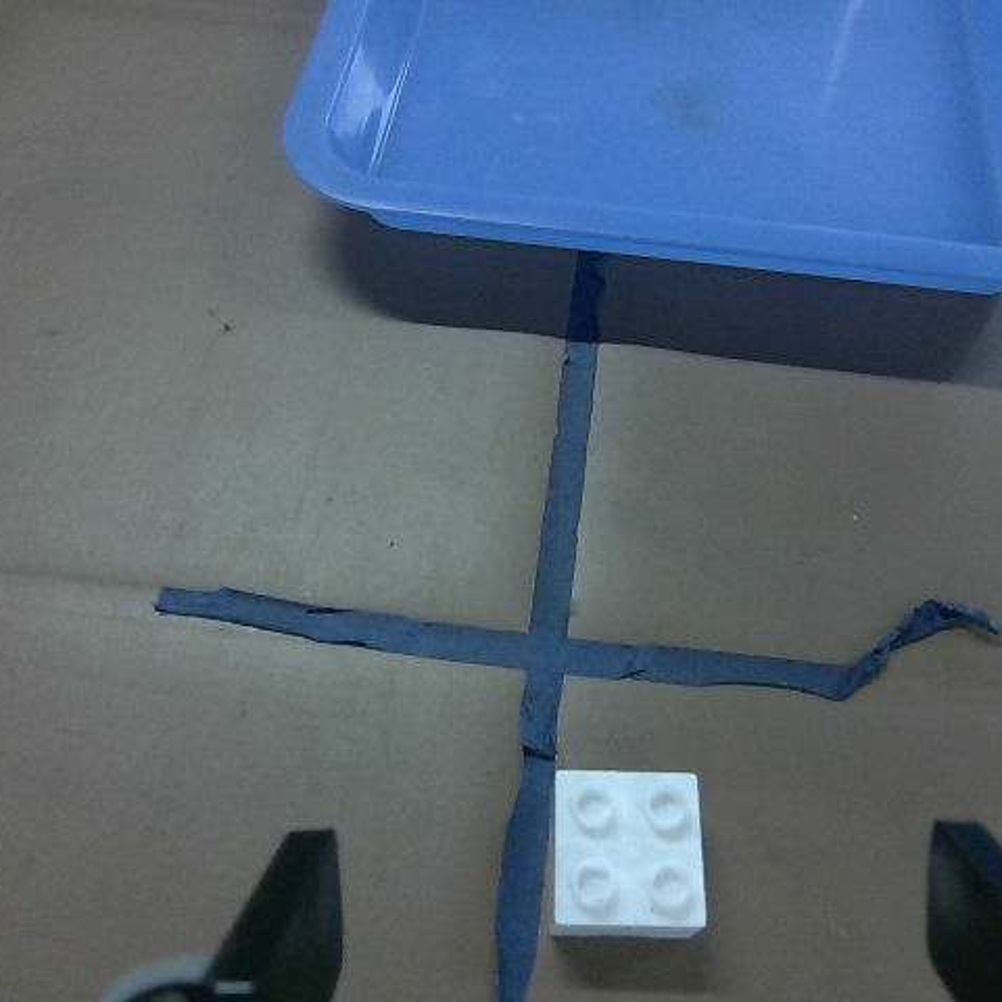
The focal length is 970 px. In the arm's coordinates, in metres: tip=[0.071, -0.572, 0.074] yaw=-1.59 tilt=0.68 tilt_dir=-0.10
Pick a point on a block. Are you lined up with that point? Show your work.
Block: at (631, 856)
Going straight down, the gripper lands at: (602, 906)
Gap right in the image ≈ 0.007 m
Gap up in the image ≈ 0.010 m
Image right, in the arm's axes = (cos(yaw), sin(yaw)) = (cos(-1.59), sin(-1.59)) = (-0.019, -1.000)
Image up, in the arm's axes = (-sin(yaw), cos(yaw)) = (1.000, -0.019)
Move = gap right * image right + gap up * image up = 0.007 * (-0.019, -1.000) + 0.010 * (1.000, -0.019) = (0.010, -0.007) m
New position = tip + move = (0.071, -0.572) + (0.010, -0.007) = (0.081, -0.579) m
Distance to move = sqrt(0.010^2 + (-0.007)^2) = 0.012 m
Lined up (within 0.02 m)? 0.012 < 0.02, so yes
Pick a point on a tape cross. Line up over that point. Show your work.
Tape cross: at (550, 658)
Going straight down, the gripper lands at: (602, 906)
Gap right in the image ≈ -0.009 m
Gap up in the image ≈ 0.064 m
Image right, in the arm's axes = (cos(yaw), sin(yaw)) = (cos(-1.59), sin(-1.59)) = (-0.019, -1.000)
Image up, in the arm's axes = (-sin(yaw), cos(yaw)) = (1.000, -0.019)
Move = gap right * image right + gap up * image up = -0.009 * (-0.019, -1.000) + 0.064 * (1.000, -0.019) = (0.064, 0.008) m
New position = tip + move = (0.071, -0.572) + (0.064, 0.008) = (0.135, -0.564) m
Distance to move = sqrt(0.064^2 + 0.008^2) = 0.064 m
Lined up already (within 0.02 m)? 0.064 >= 0.02, so no
